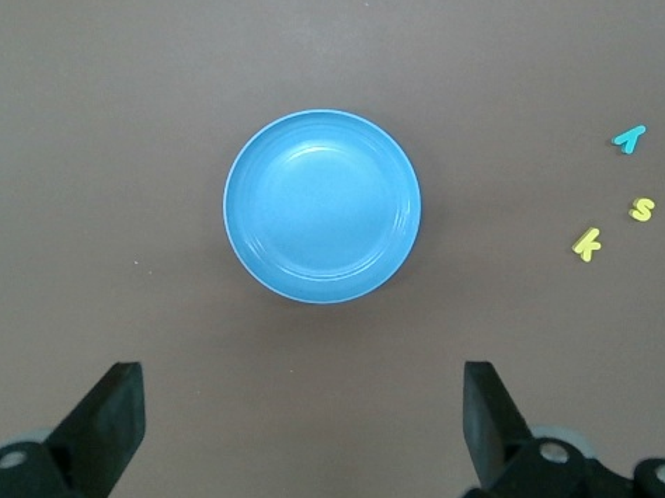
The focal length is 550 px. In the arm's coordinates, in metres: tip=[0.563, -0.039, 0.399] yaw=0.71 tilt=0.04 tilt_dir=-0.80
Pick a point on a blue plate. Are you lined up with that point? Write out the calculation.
Blue plate: pixel (323, 204)
Spot straight below the gripper: (329, 179)
Offset right in the image ≈ -0.006 m
Offset up in the image ≈ -0.025 m
Image right, in the arm's axes = (cos(yaw), sin(yaw)) = (cos(0.71), sin(0.71)) = (0.758, 0.652)
Image up, in the arm's axes = (-sin(yaw), cos(yaw)) = (-0.652, 0.758)
Move = offset right * image right + offset up * image up = -0.006 * (0.758, 0.652) + (-0.025) * (-0.652, 0.758) = (0.012, -0.023) m
Goal = tip + move = (0.563, -0.039) + (0.012, -0.023) = (0.575, -0.062) m
Distance to move = sqrt(0.012^2 + (-0.023)^2) = 0.026 m
Lined up (within 0.02 m)? 0.026 >= 0.02, so no
